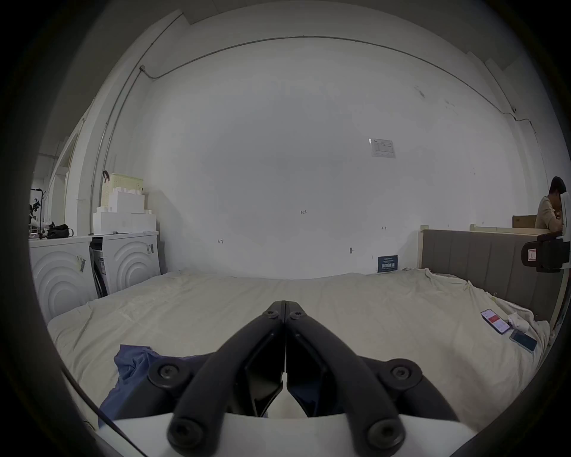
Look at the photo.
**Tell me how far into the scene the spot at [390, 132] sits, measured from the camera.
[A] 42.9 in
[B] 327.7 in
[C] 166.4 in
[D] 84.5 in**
A

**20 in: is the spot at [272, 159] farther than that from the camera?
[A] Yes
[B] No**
A

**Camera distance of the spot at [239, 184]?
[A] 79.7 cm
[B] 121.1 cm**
B

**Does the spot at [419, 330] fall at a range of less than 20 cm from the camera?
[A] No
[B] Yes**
A

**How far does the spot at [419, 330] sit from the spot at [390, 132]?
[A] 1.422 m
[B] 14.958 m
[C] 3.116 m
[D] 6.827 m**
A

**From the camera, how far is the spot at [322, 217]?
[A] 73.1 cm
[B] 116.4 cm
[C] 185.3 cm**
B

